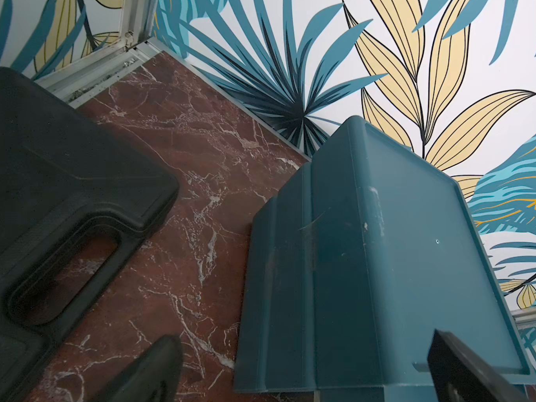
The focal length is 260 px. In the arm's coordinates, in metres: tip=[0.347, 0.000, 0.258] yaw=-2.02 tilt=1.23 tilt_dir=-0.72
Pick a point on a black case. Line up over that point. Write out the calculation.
Black case: pixel (35, 180)
Spot straight below the gripper: (147, 388)
Gap right in the image ≈ -0.141 m
Gap up in the image ≈ 0.123 m
Image right, in the arm's axes = (cos(yaw), sin(yaw)) = (cos(-2.02), sin(-2.02)) = (-0.434, -0.901)
Image up, in the arm's axes = (-sin(yaw), cos(yaw)) = (0.901, -0.434)
Move = gap right × image right + gap up × image up = -0.141 × (-0.434, -0.901) + 0.123 × (0.901, -0.434) = (0.172, 0.074) m
Target = tip + move = (0.347, 0.000) + (0.172, 0.074) = (0.519, 0.074) m
Distance to move = √(0.172² + 0.074²) = 0.187 m
Already lined up (within 0.02 m)? 0.187 ≥ 0.02, so no
